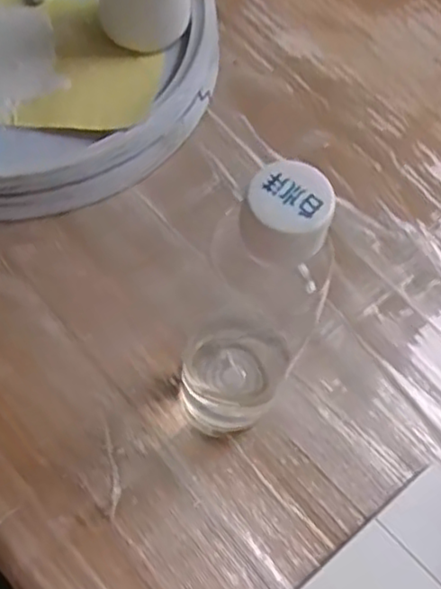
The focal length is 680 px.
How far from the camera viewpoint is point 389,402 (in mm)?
425

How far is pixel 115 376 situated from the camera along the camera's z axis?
41.3 cm

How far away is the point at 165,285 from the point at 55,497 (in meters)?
0.154

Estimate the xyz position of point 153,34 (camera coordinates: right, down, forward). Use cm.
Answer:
(-5.0, -17.6, 50.8)

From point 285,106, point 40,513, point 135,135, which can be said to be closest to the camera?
point 40,513

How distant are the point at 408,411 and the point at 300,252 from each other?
0.679 ft

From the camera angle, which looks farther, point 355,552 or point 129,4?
point 129,4

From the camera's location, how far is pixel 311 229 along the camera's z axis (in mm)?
249

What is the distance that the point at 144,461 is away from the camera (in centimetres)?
38.6

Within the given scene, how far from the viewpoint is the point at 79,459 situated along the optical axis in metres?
0.380

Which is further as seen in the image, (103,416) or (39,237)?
(39,237)

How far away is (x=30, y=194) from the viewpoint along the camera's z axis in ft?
1.448

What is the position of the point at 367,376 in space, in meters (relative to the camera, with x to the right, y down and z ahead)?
(0.090, 0.053, 0.431)

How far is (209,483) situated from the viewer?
0.385m

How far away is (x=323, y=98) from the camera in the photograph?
540mm

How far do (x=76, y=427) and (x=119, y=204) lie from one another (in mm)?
162

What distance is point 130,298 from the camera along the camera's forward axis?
440 millimetres

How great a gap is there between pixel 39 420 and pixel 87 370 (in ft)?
0.146

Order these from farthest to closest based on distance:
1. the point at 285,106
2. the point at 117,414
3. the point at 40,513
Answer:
the point at 285,106 > the point at 117,414 > the point at 40,513

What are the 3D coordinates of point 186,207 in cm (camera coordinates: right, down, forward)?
(-2.4, -5.5, 47.1)

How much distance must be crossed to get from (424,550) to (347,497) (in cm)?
4.9

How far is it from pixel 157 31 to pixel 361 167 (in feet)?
0.557
